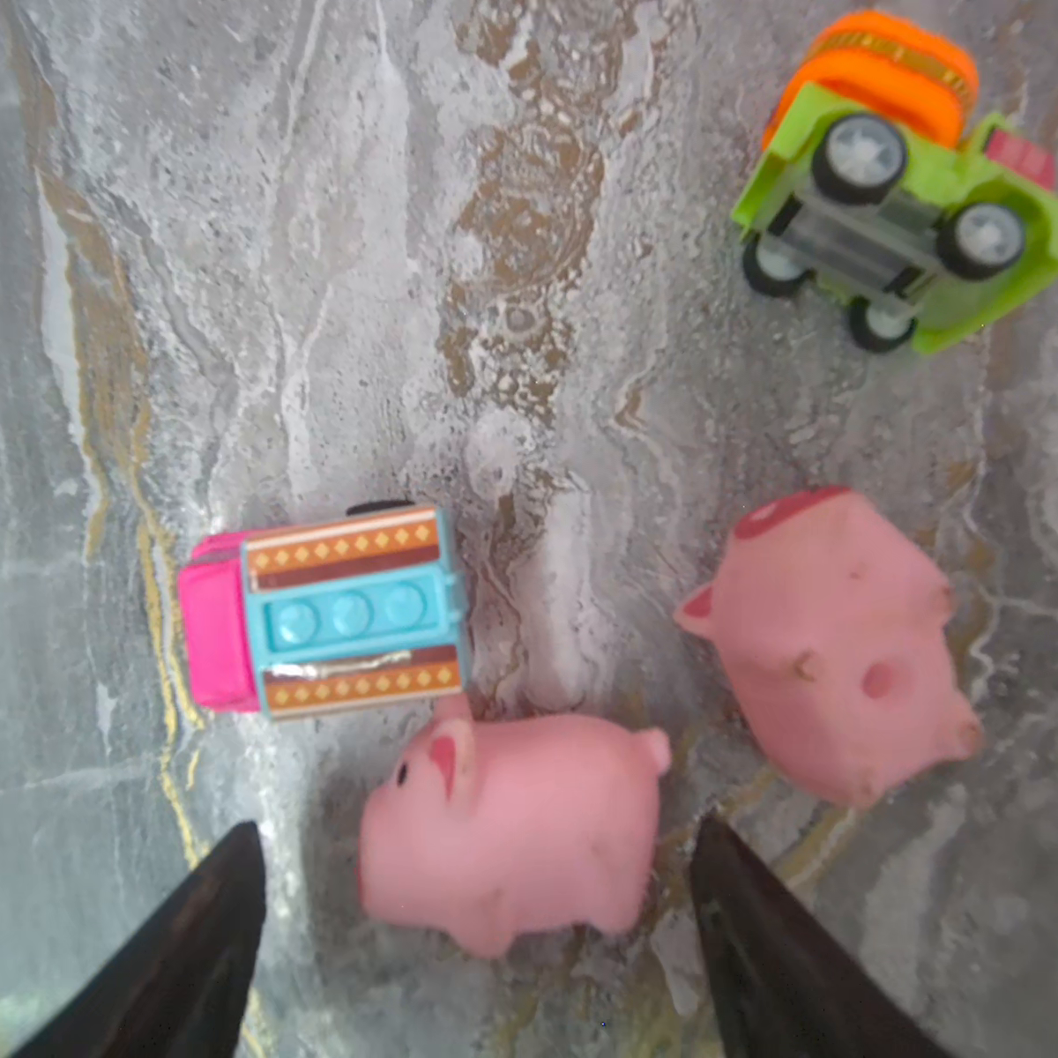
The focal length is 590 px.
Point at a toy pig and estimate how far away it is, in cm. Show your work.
Position in the image: (507, 839)
Opposite edges: (365, 807), (652, 857)
Apparent span = sqrt((652 - 365)^2 + (857 - 807)^2) = 291 px
True span ≈ 4.3 cm
Distance from the camera = focal length * true span / apparent span = 590 * 4.3 / 291 = 8.7 cm
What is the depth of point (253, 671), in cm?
8.3
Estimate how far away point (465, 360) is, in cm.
12.0
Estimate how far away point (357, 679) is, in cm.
8.2
